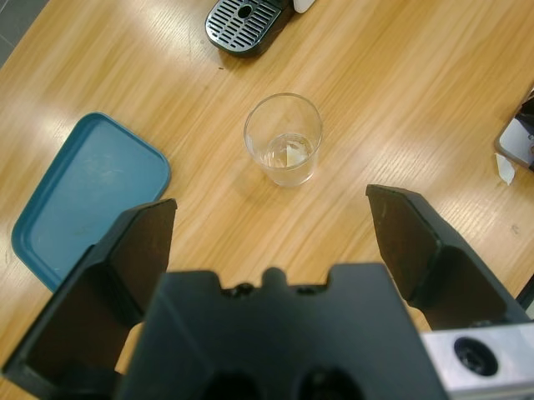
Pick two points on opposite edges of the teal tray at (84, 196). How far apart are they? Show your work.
True span ≈ 24.7 cm
Edge pixels: (20, 258), (140, 138)
Apparent span = √((140 - 20)² + (258 - 138)²) = 170 px
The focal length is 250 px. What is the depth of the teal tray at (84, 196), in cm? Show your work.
Distance from the camera = focal length · true span / apparent span = 250 · 24.7 / 170 = 36.3 cm
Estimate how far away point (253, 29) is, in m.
0.300
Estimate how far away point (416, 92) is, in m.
0.286
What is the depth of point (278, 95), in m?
0.226
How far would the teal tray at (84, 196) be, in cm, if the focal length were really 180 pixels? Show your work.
Distance from the camera = focal length · true span / apparent span = 180 · 24.7 / 170 = 26.2 cm
